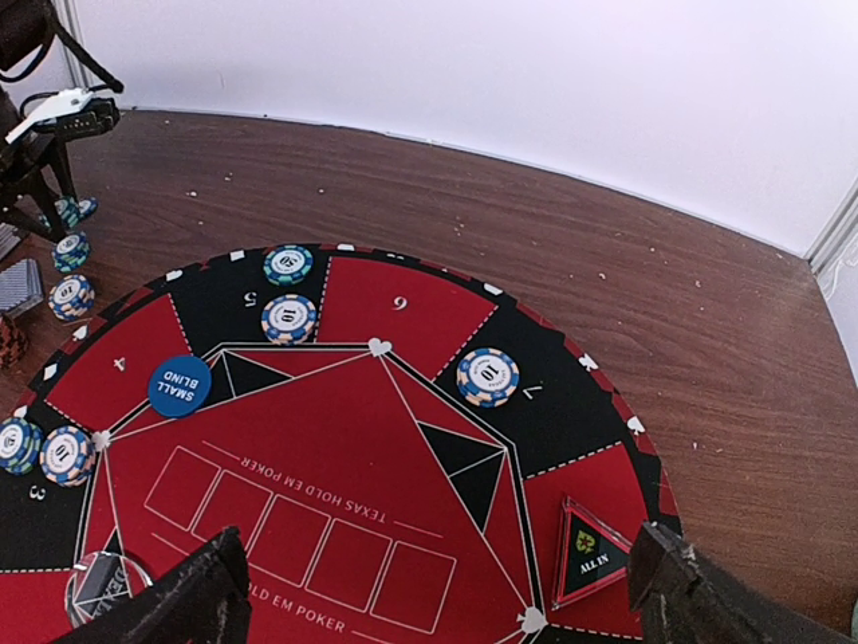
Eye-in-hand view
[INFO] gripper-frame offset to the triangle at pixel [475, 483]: 2.2cm right, 10.7cm down, 13.5cm forward.
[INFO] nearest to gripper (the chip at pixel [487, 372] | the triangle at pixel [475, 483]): The triangle.
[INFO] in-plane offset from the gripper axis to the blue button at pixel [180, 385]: 17.4cm left, 6.3cm down.
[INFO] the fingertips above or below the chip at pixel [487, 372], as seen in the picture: Below.
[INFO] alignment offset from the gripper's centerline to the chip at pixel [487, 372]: 3.2cm right, 6.6cm down.
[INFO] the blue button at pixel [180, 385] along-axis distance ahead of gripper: 16.8cm.
